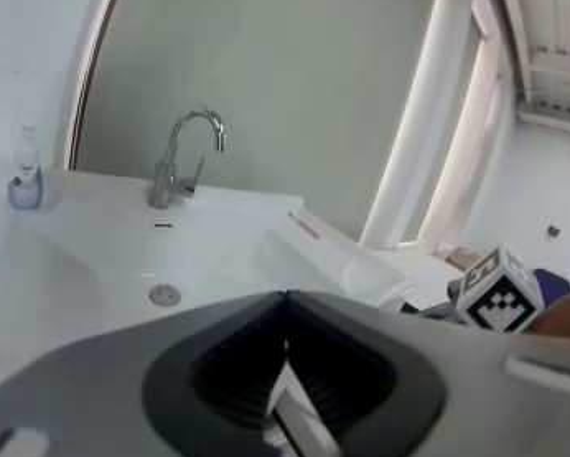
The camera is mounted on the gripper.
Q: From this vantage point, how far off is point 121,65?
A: 19.5 inches
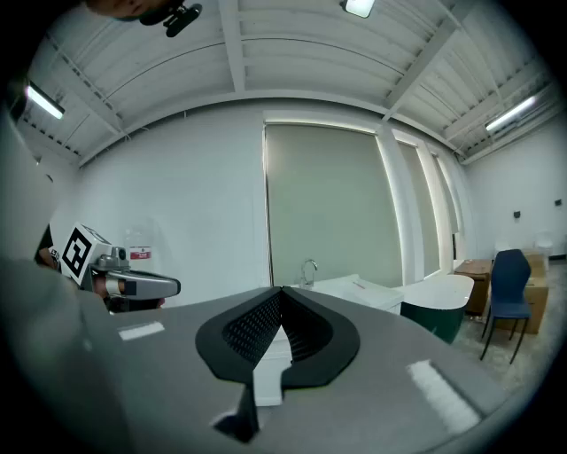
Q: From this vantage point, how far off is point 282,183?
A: 49.9 inches
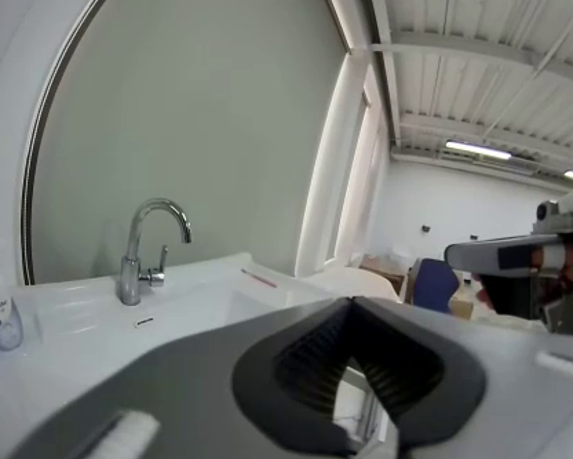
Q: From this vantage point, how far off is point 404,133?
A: 118.3 inches
